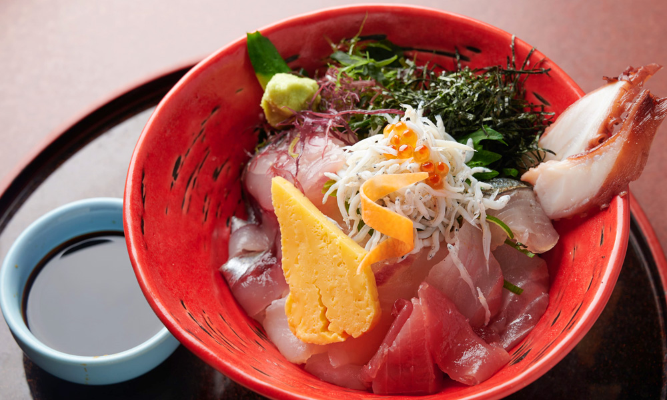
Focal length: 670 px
Judging by the image, how wide do you think the soy sauce in dish is?
About 0.054m, judging by the image.

What's the minimum gripper opening that fits around the white fish sashimi at (469, 277)?
Somewhere near 0.033m.

